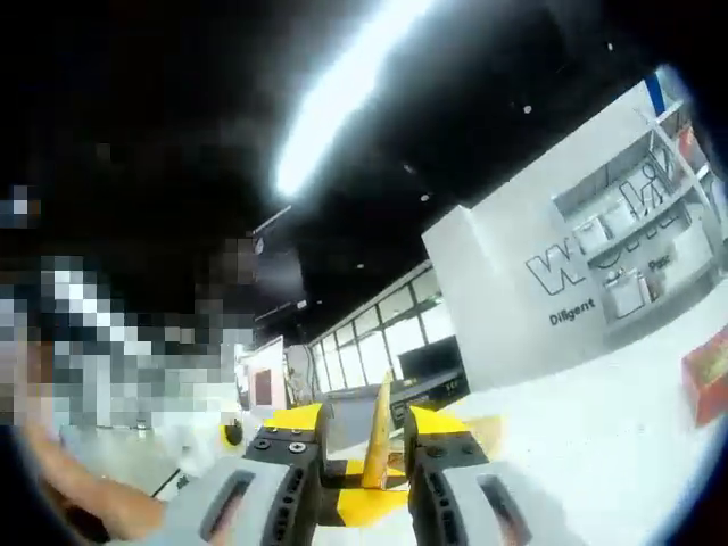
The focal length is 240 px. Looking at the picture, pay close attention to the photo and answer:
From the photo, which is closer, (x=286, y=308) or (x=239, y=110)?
(x=286, y=308)

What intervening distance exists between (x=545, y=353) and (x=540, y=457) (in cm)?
221.3

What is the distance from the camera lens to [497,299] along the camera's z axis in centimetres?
223.4

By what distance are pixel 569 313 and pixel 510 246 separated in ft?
3.142

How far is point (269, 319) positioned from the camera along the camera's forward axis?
66.1 centimetres

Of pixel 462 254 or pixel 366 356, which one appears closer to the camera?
pixel 462 254

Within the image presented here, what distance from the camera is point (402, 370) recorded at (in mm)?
3994

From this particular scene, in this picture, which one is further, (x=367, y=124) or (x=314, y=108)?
(x=367, y=124)

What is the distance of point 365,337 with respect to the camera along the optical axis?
5.137 meters

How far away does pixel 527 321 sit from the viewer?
2012 millimetres

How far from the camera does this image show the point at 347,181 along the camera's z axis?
217.7 cm

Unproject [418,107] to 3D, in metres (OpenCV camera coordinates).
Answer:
(0.426, -1.567, 1.528)

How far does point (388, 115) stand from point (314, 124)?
0.707 metres

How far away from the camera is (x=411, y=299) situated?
414.5cm

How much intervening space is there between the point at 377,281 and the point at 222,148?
3.158m

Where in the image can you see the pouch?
(378, 438)

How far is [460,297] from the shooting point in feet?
8.455

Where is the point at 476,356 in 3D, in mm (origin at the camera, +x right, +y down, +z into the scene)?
(1183, 678, 2365)
